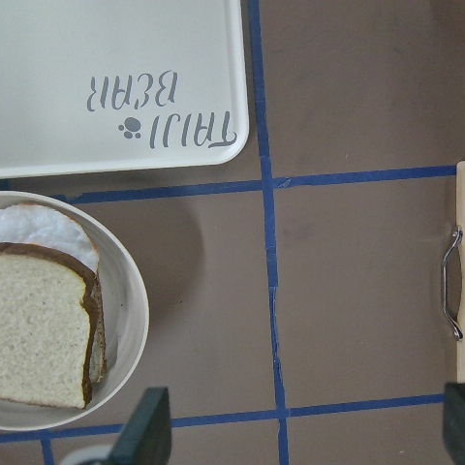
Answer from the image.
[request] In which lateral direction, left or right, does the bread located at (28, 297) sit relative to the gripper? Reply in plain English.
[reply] To line up with the bread located at (28, 297), the gripper must shift left.
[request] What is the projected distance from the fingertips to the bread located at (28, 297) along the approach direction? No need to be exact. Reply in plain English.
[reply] The forward distance from the fingertips along the gripper's axis to the bread located at (28, 297) is 8 in.
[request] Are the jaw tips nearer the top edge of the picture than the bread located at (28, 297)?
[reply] No.
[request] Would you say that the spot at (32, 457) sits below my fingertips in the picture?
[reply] Yes.
